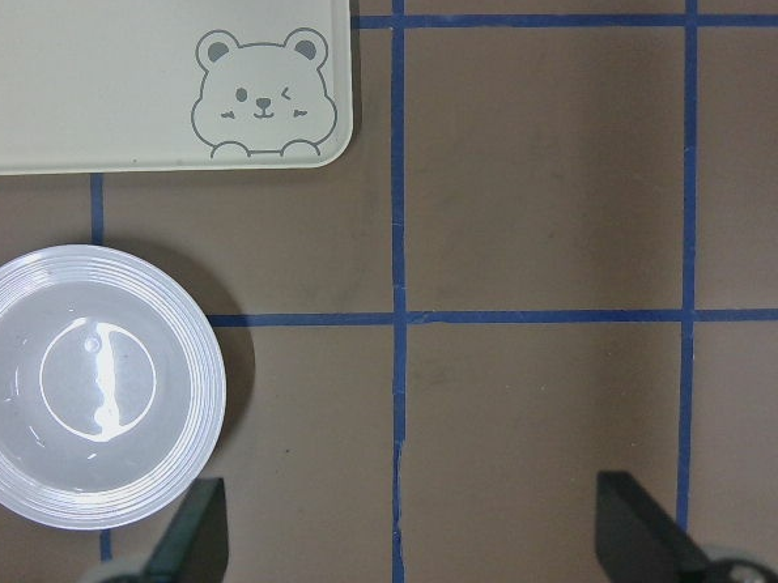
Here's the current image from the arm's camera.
The round white plate at pixel (x=85, y=374) lies ahead of the gripper tips, along the gripper axis, by thirty-three centimetres.
